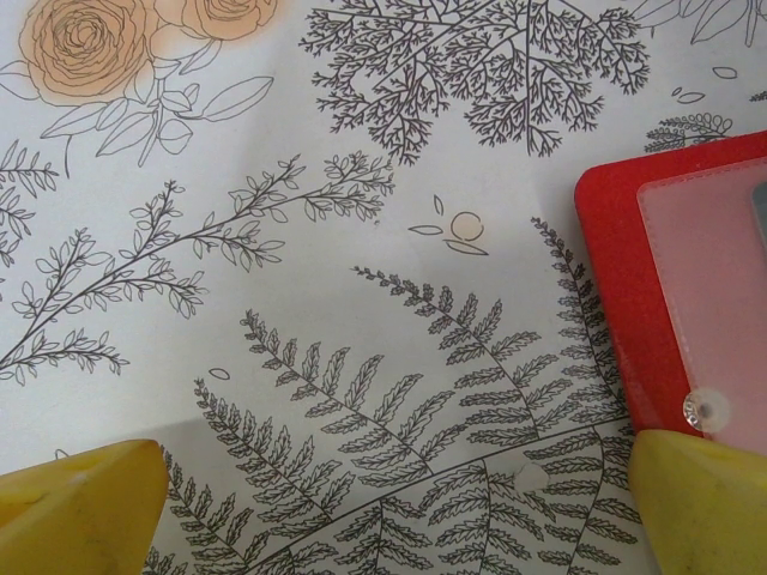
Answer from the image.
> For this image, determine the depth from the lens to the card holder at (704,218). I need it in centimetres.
9.9 centimeters
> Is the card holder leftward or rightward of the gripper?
right
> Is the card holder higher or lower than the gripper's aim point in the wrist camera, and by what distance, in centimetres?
up 4.2 centimeters
